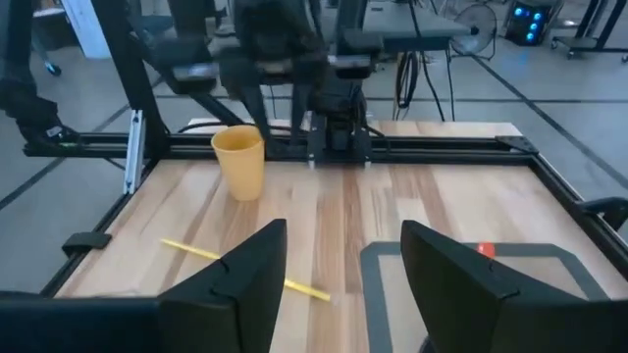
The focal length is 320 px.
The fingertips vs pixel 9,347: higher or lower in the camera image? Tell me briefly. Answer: The fingertips are higher in the camera image.
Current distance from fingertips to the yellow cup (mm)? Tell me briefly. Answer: Distance from the fingertips to the yellow cup: 439 millimeters.
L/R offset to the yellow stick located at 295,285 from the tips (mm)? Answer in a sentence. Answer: The horizontal offset in the image from the tool tip to the yellow stick located at 295,285 is 34 millimeters to the left.
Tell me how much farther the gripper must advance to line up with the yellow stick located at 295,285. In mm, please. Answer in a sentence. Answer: Measured along the approach axis, the fingertips are short of the yellow stick located at 295,285 by 232 millimeters.
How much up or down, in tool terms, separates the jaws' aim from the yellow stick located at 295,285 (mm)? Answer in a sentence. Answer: In gripper coordinates, the vertical delta from the gripper's pointing axis to the yellow stick located at 295,285 is 211 millimeters down.
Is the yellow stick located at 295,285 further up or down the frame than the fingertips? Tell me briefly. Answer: The yellow stick located at 295,285 is further down in the frame.
